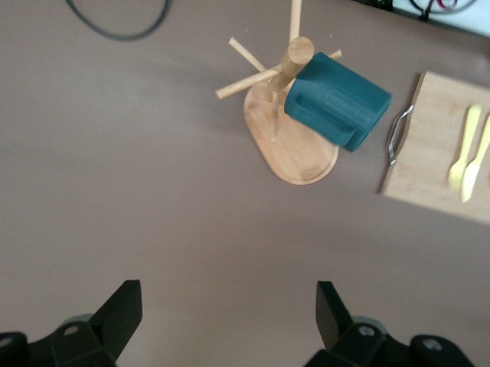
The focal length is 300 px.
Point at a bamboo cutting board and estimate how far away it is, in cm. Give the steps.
Location: (416, 181)
Opposite edges: (435, 209), (470, 84)
Size in the image = √((470 - 435)² + (209 - 84)²) = 130 px
True size ≈ 24.2 cm
Depth = focal length · true size / size in the image = 300 · 24.2 / 130 = 55.8 cm
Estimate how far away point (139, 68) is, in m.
0.542
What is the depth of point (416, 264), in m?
0.615
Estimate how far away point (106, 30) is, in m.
0.531
